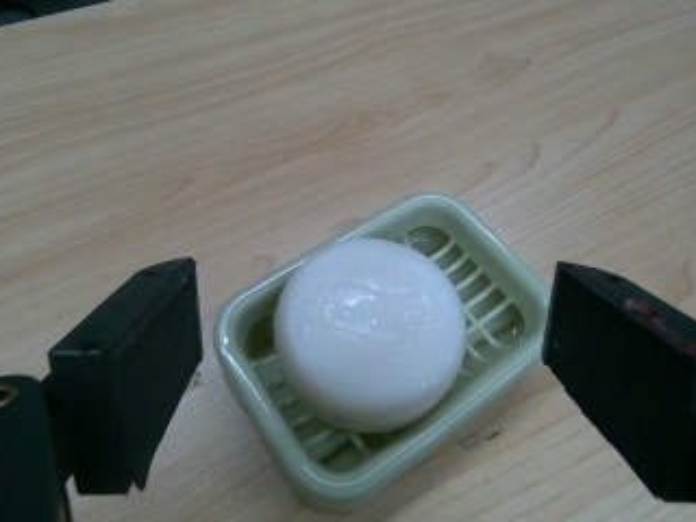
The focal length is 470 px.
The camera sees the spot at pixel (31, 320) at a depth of 197 millimeters.
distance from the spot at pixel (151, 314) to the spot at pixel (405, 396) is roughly 94 millimeters
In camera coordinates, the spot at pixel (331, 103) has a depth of 280 millimeters.
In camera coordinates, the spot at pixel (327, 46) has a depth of 307 millimeters.
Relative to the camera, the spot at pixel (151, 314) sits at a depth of 73 millimeters.
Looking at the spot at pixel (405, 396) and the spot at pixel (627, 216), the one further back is the spot at pixel (627, 216).
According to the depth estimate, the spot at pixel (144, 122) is 260 millimeters from the camera.
